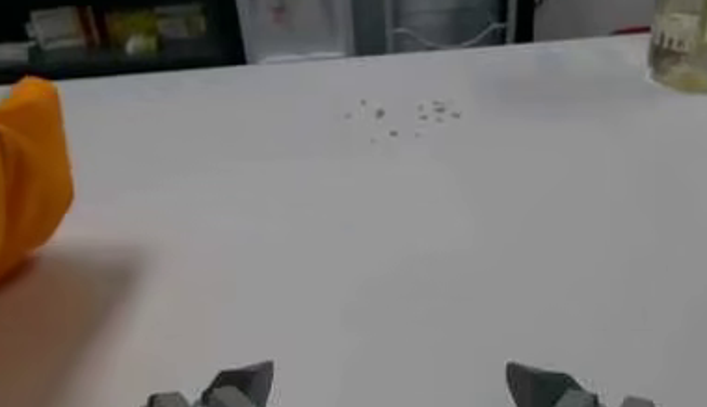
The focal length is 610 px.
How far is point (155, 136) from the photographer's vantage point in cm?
56.5

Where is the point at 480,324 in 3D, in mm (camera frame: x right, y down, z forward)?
(71, 67, 335)

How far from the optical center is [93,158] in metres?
0.538

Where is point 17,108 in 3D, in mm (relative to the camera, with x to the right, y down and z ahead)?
(-191, -54, 350)

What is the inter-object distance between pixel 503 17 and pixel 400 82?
1417mm

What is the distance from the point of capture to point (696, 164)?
45.8cm

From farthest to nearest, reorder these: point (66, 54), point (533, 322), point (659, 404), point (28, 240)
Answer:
point (66, 54) > point (28, 240) > point (533, 322) > point (659, 404)

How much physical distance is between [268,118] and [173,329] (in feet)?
0.913

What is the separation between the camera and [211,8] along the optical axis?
183.5 centimetres

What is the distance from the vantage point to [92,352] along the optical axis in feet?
1.116

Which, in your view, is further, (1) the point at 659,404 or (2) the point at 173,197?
(2) the point at 173,197

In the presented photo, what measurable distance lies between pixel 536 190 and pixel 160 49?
5.266ft

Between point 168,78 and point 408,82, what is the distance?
0.268 meters

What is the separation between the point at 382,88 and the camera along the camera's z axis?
0.622 metres

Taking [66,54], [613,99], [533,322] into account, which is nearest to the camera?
[533,322]

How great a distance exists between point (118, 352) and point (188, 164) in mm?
211

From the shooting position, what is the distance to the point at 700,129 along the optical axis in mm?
502

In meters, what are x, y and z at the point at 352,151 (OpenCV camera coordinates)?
(-0.001, -0.043, 0.513)

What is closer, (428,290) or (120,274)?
(428,290)

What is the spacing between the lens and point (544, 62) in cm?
64.7

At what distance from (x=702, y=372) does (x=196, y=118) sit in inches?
18.56

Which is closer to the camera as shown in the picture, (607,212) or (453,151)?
(607,212)

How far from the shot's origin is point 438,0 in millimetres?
1986
